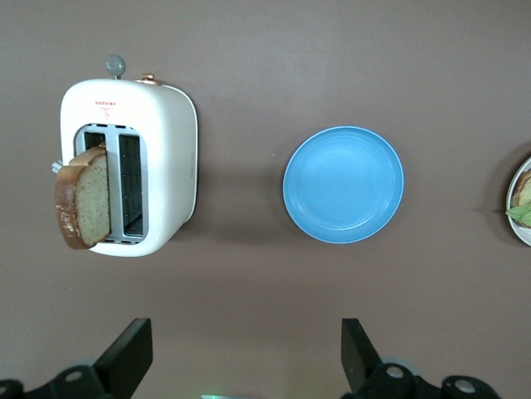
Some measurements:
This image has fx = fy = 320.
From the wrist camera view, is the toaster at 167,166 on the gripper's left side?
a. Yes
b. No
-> a. Yes
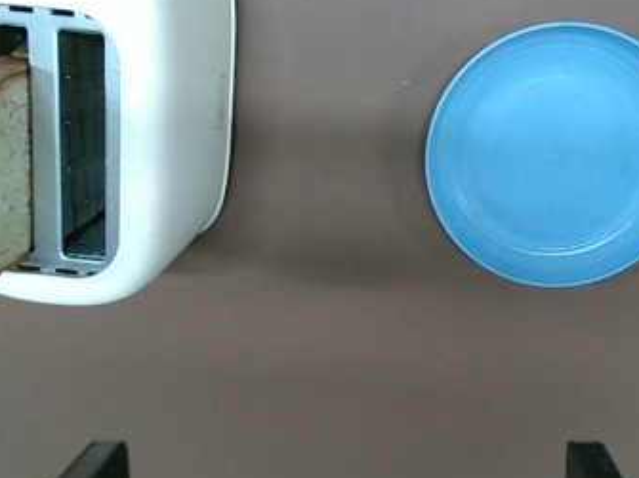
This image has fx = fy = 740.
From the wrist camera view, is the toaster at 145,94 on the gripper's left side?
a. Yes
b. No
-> a. Yes
